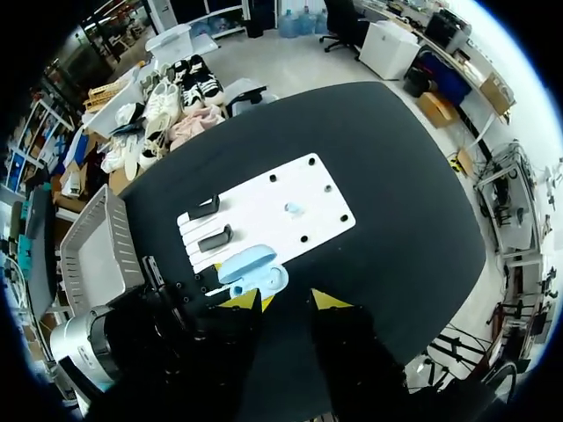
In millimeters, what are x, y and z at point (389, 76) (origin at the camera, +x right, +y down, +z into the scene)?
(1153, -1602, 1348)

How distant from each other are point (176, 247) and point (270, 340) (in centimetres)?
24.7

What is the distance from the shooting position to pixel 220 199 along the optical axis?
12.70 inches

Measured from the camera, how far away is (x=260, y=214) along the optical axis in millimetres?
318

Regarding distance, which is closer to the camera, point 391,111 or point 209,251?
point 209,251

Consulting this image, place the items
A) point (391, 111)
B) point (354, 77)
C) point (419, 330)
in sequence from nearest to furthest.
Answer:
point (419, 330), point (391, 111), point (354, 77)

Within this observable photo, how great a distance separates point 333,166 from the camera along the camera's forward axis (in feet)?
1.132

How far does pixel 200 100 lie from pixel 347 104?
637mm

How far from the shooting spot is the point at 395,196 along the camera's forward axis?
0.335 metres

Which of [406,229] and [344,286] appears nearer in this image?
[344,286]

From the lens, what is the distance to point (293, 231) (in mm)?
313

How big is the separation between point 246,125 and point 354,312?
0.402 metres

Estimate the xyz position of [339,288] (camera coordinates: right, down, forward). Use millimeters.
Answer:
(94, 119, 301)

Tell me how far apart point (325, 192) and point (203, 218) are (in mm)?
225

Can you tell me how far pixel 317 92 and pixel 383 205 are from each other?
32.5 centimetres

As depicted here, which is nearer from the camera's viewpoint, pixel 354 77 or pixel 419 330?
pixel 419 330

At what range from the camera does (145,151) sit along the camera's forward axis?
21.54 inches

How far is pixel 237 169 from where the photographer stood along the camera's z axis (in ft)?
1.124

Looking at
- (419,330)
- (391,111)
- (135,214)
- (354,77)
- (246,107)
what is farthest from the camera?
(354,77)

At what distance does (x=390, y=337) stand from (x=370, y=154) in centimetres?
39.0

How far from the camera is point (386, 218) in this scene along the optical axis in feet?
1.070

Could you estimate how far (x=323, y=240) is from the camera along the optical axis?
31.0 cm

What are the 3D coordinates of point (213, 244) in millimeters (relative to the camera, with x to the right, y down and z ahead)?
(-116, 39, 283)
